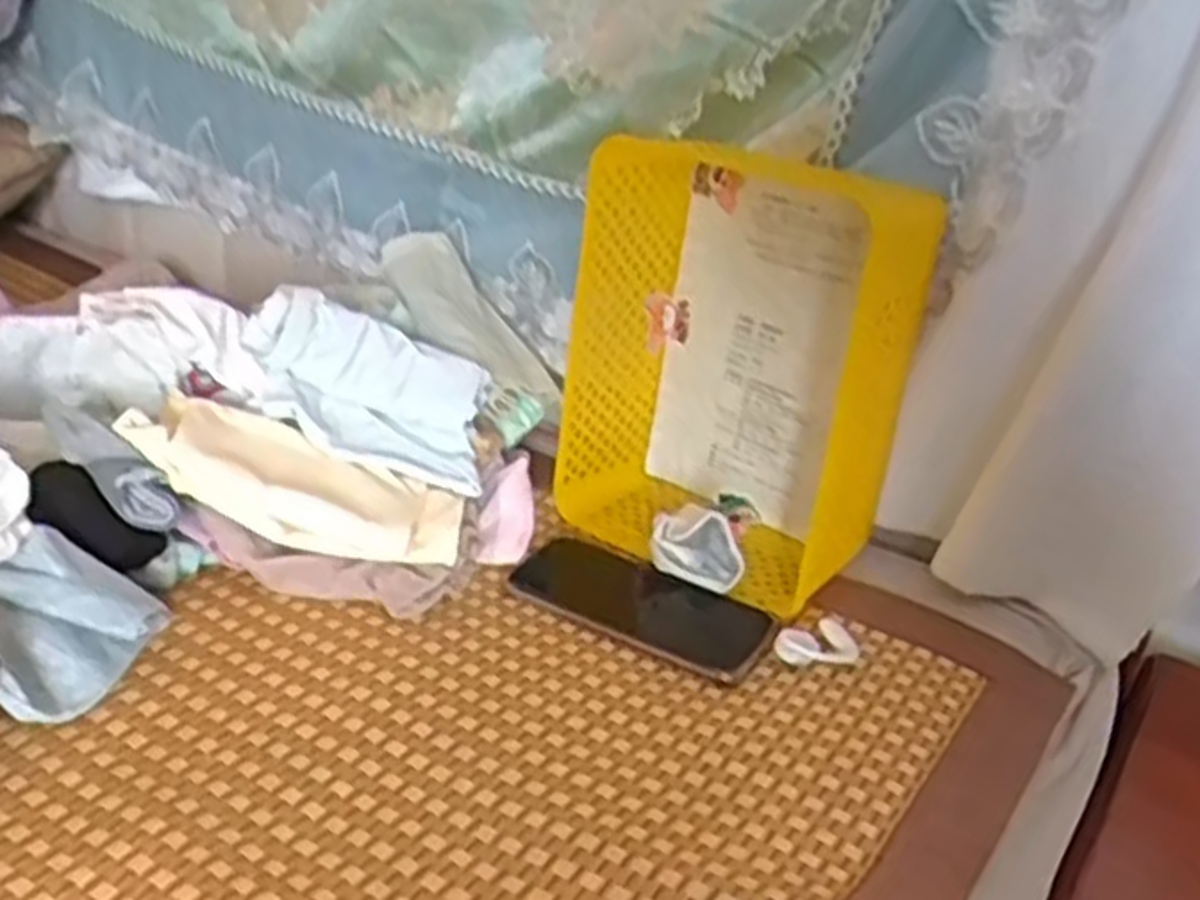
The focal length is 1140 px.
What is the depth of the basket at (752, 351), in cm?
77.1
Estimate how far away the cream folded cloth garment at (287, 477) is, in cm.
73.6
